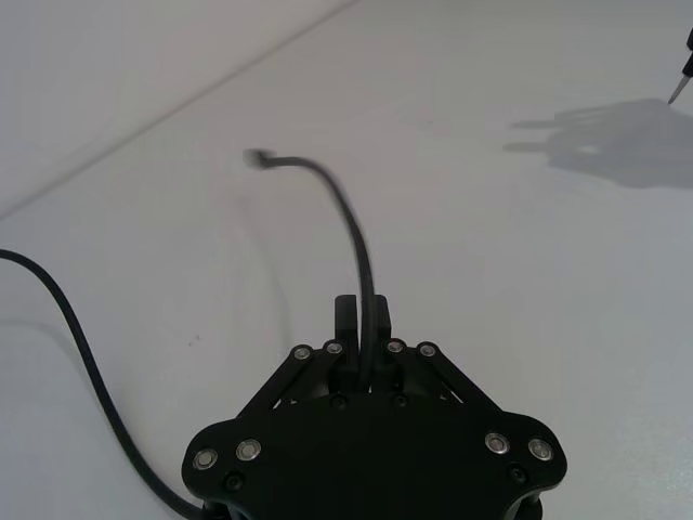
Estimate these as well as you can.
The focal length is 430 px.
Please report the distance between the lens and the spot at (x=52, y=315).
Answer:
33 centimetres
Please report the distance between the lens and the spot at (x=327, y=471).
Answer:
10 centimetres
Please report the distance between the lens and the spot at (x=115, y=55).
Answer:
45 centimetres
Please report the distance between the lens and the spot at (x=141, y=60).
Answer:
48 centimetres
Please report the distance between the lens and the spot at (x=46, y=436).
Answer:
26 centimetres
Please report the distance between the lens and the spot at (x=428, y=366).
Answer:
14 centimetres
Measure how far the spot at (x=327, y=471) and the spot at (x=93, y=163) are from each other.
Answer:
49 centimetres
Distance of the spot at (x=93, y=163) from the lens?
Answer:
47 centimetres
